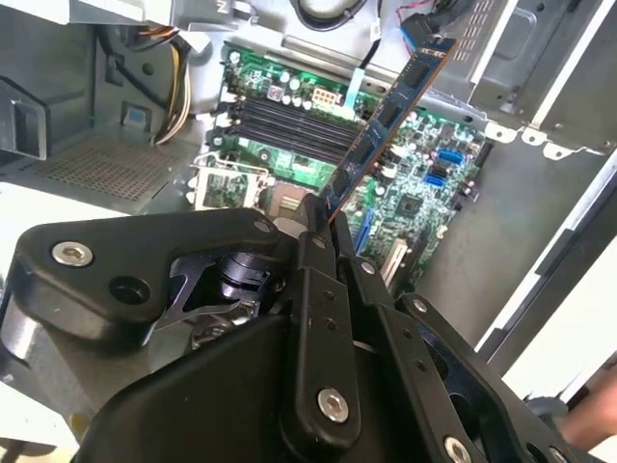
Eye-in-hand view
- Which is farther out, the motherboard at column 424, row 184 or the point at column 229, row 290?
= motherboard at column 424, row 184
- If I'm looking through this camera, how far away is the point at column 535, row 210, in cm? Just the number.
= 27.2
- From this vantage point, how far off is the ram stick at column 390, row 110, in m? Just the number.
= 0.142
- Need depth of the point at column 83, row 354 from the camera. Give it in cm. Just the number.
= 6.4
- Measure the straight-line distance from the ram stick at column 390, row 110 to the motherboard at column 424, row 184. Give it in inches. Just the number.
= 9.2
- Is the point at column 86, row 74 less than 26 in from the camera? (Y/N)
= Y
